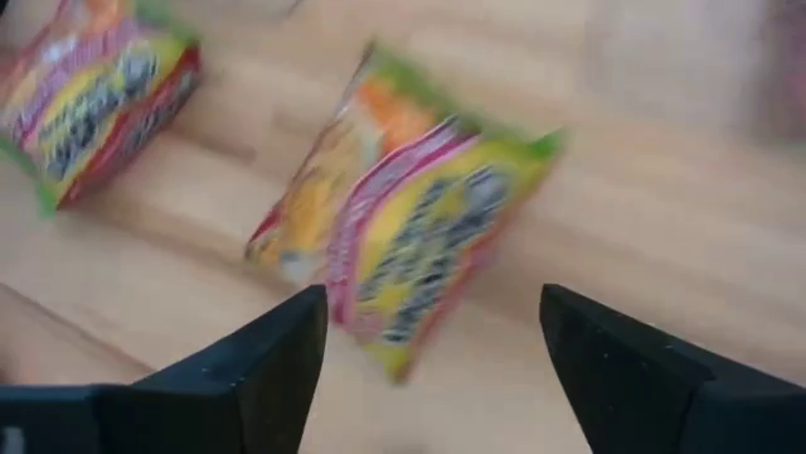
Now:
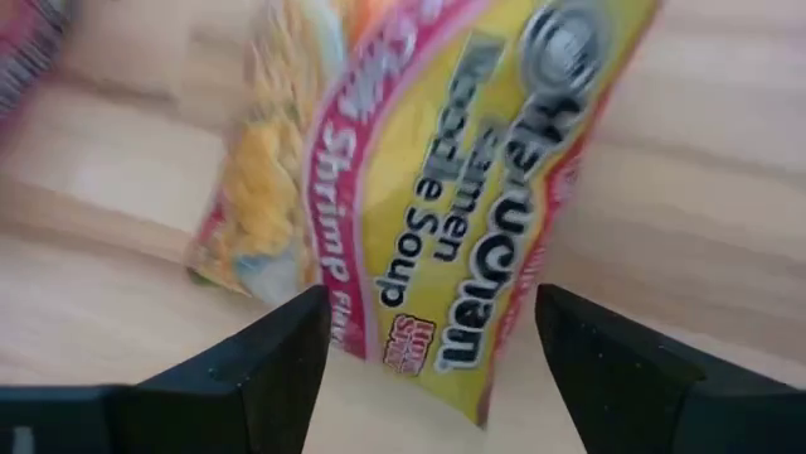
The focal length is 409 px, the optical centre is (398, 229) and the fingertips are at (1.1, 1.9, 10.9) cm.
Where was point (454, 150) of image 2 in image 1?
[418, 226]
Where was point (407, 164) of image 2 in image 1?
[392, 227]
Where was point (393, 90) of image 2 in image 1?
[394, 187]
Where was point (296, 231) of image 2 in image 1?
[322, 246]
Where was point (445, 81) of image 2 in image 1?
[420, 192]
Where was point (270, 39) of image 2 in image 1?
[330, 140]
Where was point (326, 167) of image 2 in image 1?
[347, 218]
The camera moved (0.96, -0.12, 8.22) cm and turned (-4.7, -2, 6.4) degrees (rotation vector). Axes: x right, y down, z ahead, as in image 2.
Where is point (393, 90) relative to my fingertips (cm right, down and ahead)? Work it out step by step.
Same point in image 1: (394, 187)
Lens distortion: small
Corrected for the turn = (394, 187) rotated by (4.7, 2, -6.4) degrees = (402, 153)
Shift in y = 153 - 90 = 63 px
Pixels from centre = 153 - 229 = -76 px
Depth = (focal length × move down - pixels from centre × move ahead) / shift = (409 × (-0.12) - (-76) × 8.22) / 63 = (-49.08 - (-624.72)) / 63 = 575.64 / 63 = 9.1 cm
Right of the camera = (x - centre x) × depth / focal length = (393 - 398) × 9.1 / 409 = -0.1 cm
Down from the camera = (y - centre y) × depth / focal length = (90 - 229) × 9.1 / 409 = -3.1 cm
Offset = (right, down, depth) - fingertips = (-0.1, -3.1, 9.1) - (1.1, 1.9, 10.9) = (-1.2, -5.0, -1.8) cm
Would closing now pinch that exact spot? no
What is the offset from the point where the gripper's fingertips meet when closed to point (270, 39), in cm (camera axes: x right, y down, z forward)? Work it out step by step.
Same point in image 1: (330, 140)
Lens distortion: small
Corrected for the turn = (330, 140) rotated by (4.7, 2, -6.4) degrees = (332, 112)
Shift in y = 112 - 39 = 73 px
Pixels from centre = 112 - 229 = -117 px
Depth = (focal length × move down - pixels from centre × move ahead) / shift = (409 × (-0.12) - (-117) × 8.22) / 73 = (-49.08 - (-961.74)) / 73 = 912.66 / 73 = 12.5 cm
Right of the camera = (x - centre x) × depth / focal length = (270 - 398) × 12.5 / 409 = -3.9 cm
Down from the camera = (y - centre y) × depth / focal length = (39 - 229) × 12.5 / 409 = -5.8 cm
Offset = (right, down, depth) - fingertips = (-3.9, -5.8, 12.5) - (1.1, 1.9, 10.9) = (-5.0, -7.7, 1.6) cm
Would closing now pinch that exact spot? no
